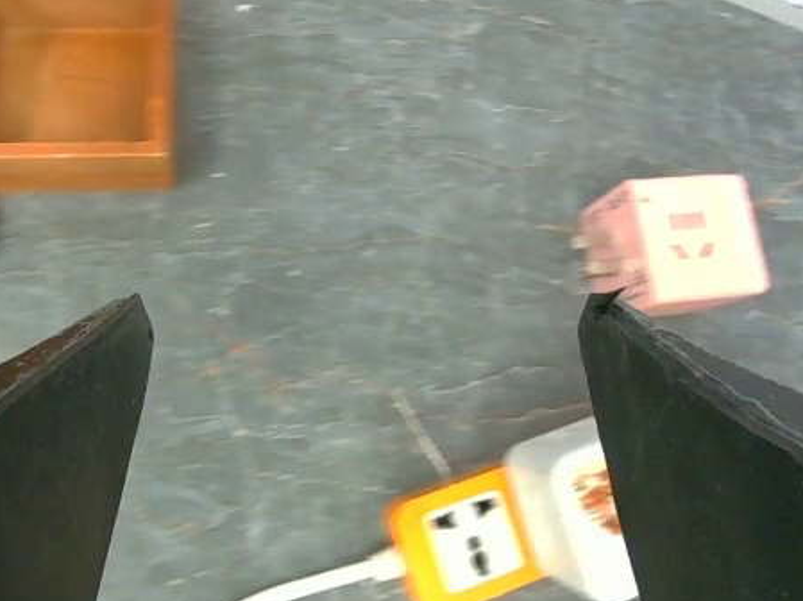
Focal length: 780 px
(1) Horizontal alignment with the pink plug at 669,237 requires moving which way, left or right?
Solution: Right
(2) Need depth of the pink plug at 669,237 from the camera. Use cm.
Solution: Approximately 35.3 centimetres
